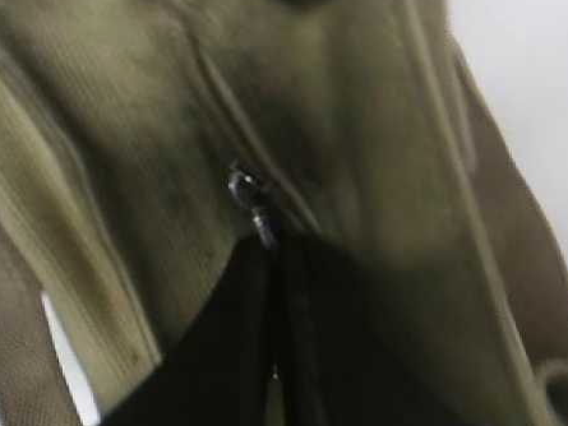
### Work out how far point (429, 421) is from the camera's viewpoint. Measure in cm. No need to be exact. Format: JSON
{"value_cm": 7}

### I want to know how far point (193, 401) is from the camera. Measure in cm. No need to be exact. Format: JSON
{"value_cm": 7}

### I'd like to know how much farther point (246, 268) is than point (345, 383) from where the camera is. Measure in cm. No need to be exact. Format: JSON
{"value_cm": 3}

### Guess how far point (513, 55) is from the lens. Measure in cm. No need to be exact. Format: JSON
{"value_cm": 24}

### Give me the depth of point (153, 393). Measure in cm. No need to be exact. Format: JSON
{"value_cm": 7}

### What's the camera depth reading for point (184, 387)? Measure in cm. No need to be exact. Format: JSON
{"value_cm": 8}

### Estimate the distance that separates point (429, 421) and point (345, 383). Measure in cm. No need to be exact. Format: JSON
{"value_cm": 1}

